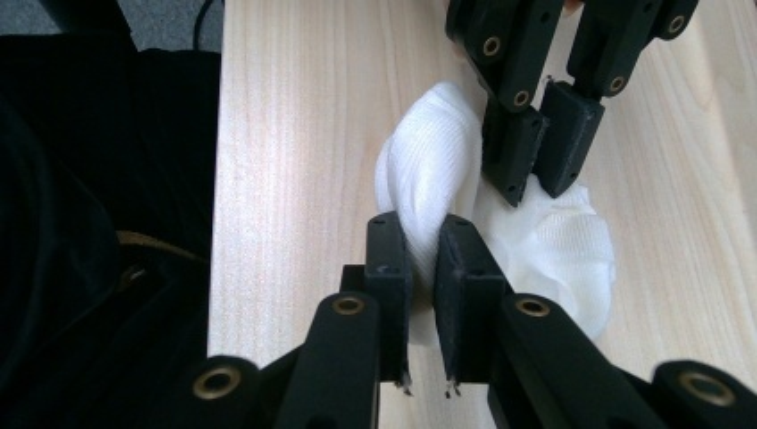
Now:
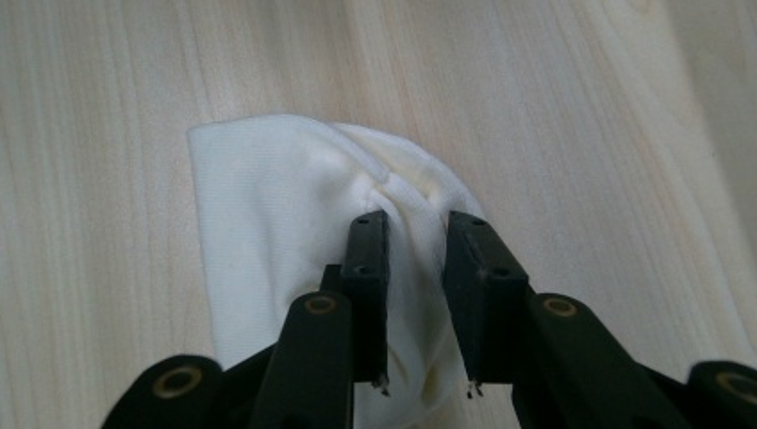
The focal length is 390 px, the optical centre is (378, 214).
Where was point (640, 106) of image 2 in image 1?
[697, 169]
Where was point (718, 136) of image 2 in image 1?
[748, 200]
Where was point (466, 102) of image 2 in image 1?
hidden
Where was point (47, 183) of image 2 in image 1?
[270, 131]
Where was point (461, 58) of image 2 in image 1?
hidden
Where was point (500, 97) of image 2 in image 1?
[604, 143]
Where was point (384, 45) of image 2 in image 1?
hidden
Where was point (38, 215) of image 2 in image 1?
[260, 153]
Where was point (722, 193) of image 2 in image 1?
[748, 239]
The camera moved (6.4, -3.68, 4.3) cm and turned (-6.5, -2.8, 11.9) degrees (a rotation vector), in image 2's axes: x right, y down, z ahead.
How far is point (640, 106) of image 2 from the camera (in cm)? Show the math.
In image 1: (697, 169)
Lens distortion: small
Without the rotation = (697, 169) rotated by (6.5, 2.8, -11.9) degrees = (718, 48)
Shift in x = 718 − 640 = 78 px
Pixels from centre = 718 − 378 = 340 px
Depth = (focal length × move right − pixels from centre × move ahead) / shift = (390 × 6.4 − 340 × 4.3) / 78 = (2496 − 1462) / 78 = 1034 / 78 = 13.3 cm
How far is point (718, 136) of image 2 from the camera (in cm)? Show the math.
In image 1: (748, 200)
Lens distortion: small
Without the rotation = (748, 200) rotated by (6.5, 2.8, -11.9) degrees = (778, 70)
Shift in y = 70 − 136 = -66 px
Pixels from centre = 70 − 214 = -144 px
Depth = (focal length × move down − pixels from centre × move ahead) / shift = (390 × (-3.68) − (-144) × 4.3) / (-66) = (-1435.2 − (-619.2)) / (-66) = -816 / (-66) = 12.4 cm
